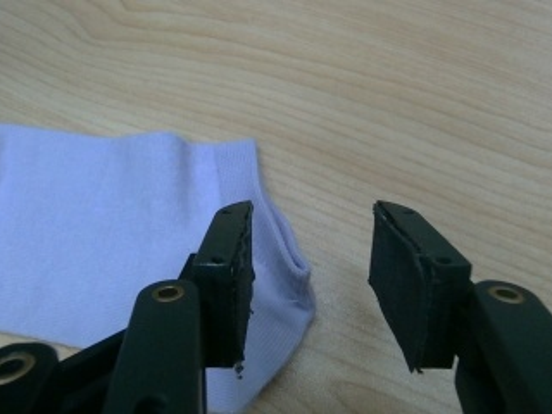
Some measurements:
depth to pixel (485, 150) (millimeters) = 149
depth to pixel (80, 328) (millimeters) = 125
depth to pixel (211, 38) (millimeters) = 187
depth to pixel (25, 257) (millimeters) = 137
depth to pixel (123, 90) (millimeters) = 175
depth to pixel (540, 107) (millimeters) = 156
